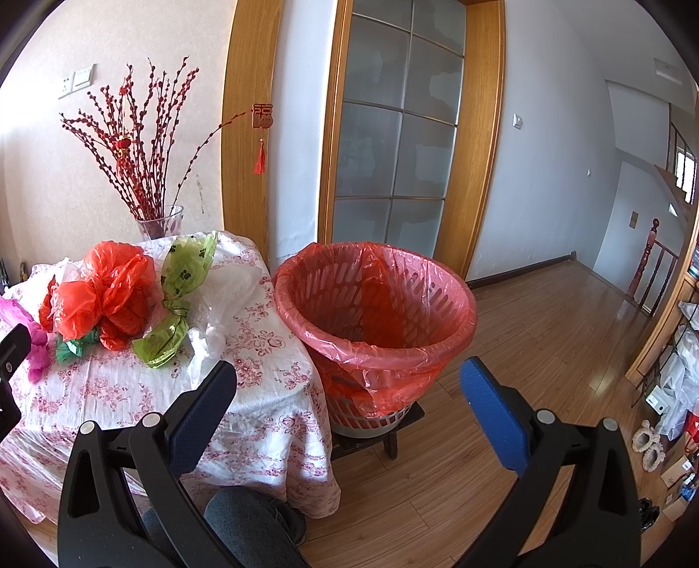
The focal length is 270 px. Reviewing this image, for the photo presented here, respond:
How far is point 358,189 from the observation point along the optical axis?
4.512 feet

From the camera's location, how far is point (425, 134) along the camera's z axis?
134.8cm

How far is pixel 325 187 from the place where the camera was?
3.120ft

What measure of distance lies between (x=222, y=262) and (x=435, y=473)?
2.929 ft

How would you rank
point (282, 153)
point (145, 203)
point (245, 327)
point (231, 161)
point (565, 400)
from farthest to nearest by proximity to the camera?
point (565, 400) > point (282, 153) > point (231, 161) > point (145, 203) > point (245, 327)

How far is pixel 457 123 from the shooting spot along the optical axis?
4.482 ft

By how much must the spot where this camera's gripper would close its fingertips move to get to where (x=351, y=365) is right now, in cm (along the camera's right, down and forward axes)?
(0.2, 4.3, 12.4)

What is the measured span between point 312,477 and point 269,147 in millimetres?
916

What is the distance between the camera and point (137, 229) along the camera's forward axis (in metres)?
0.716

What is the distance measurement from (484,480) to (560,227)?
2615 millimetres

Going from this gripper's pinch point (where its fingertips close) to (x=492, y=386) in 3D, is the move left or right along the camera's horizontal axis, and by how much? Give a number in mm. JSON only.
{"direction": "right", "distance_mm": 50}

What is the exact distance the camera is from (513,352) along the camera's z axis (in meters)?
1.254

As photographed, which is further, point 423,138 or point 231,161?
point 423,138

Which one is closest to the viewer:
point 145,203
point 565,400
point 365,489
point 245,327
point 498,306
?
point 245,327

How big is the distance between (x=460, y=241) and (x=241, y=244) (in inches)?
57.10

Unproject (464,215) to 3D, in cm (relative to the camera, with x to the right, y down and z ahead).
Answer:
(71.0, -42.0, 150.8)

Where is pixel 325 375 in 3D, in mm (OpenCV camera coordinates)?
(-25, 99, 278)

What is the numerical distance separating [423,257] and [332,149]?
2.104 feet

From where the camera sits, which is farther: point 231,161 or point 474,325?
point 231,161

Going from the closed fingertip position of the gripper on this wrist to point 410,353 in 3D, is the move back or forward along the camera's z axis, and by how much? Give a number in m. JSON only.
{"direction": "forward", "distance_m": 0.127}

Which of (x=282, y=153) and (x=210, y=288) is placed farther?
(x=282, y=153)

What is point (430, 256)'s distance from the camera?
1849mm

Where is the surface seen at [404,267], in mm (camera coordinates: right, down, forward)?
(101, -29, 477)

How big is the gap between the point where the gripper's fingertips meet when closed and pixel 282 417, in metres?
0.147

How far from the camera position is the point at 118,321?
0.695ft

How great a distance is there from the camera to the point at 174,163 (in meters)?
0.680

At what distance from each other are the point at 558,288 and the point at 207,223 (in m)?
2.748
